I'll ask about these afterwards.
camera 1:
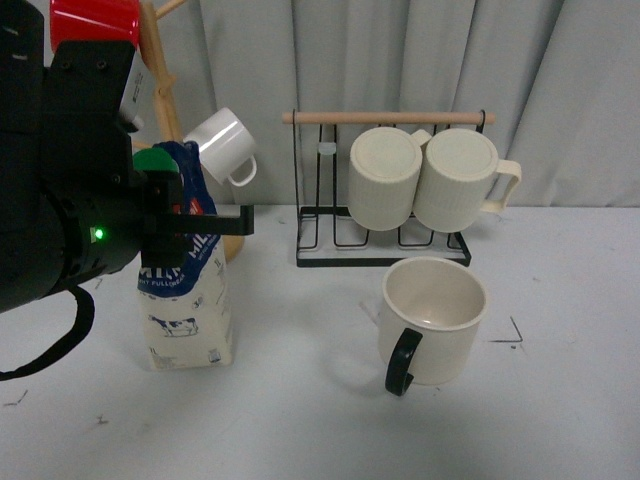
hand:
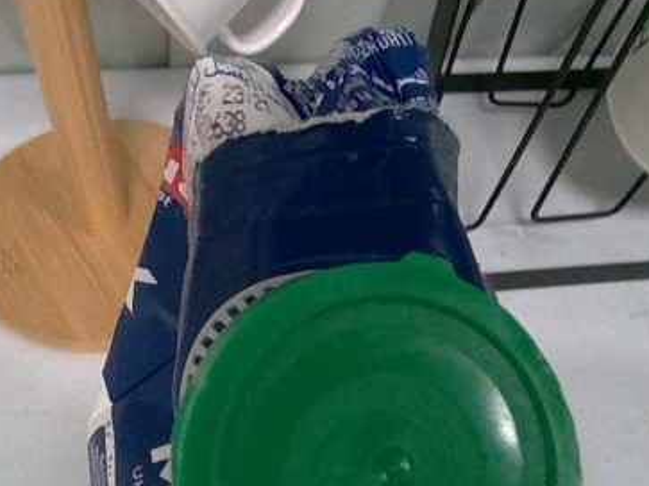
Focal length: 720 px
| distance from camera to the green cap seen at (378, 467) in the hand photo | 59 millimetres |
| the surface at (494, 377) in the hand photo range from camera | 61 millimetres |
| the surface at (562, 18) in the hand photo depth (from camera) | 377 millimetres |
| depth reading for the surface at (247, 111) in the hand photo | 82 millimetres |
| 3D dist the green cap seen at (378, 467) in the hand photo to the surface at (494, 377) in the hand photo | 12 millimetres |
